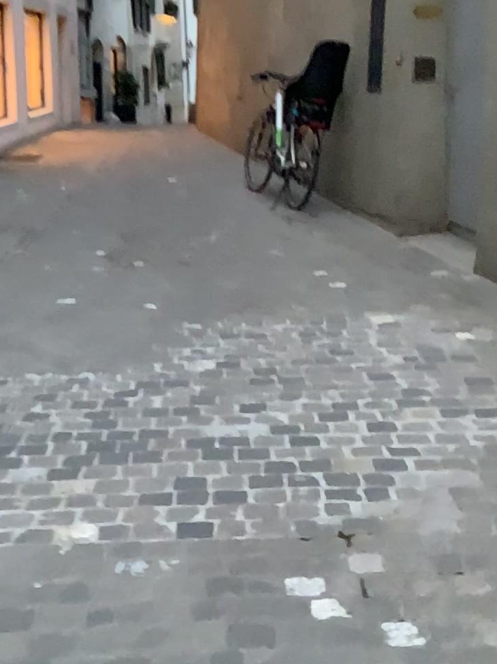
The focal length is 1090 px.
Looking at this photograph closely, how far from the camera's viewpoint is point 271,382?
171 inches

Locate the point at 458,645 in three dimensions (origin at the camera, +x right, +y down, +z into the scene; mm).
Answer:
(446, 668, 2506)

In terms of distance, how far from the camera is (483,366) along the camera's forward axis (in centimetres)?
450

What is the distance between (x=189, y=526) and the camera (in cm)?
310

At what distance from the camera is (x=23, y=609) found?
268 cm

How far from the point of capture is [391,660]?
2.45m

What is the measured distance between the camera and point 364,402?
4102mm

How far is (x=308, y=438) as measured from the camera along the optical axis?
3759mm

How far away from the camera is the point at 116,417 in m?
4.00

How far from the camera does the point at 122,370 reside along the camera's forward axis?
4.50 metres
